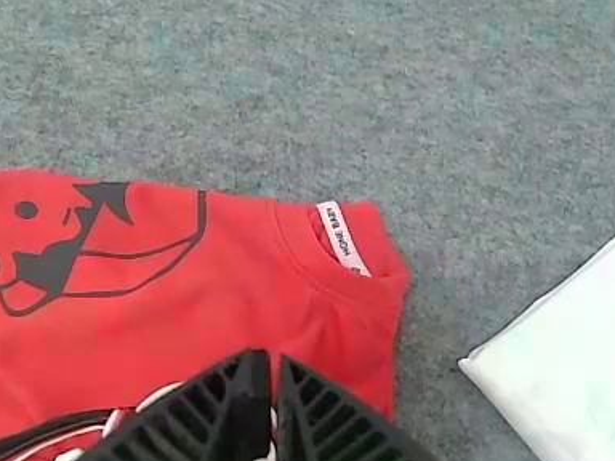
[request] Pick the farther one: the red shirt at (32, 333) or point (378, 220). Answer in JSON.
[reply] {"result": "point (378, 220)"}
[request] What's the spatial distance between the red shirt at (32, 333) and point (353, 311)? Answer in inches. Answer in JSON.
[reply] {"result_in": 5.9}
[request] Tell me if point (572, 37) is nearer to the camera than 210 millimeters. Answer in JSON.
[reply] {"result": false}
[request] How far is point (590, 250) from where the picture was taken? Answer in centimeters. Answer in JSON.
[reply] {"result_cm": 40.7}
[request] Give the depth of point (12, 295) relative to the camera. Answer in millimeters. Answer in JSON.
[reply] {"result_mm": 335}
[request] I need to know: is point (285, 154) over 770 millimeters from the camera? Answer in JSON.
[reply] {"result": false}
